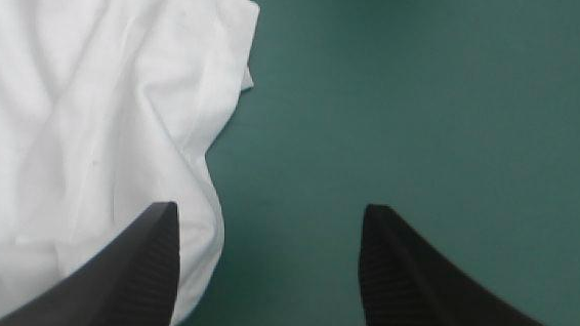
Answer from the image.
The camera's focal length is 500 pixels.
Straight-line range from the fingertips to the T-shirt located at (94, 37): 187 millimetres.
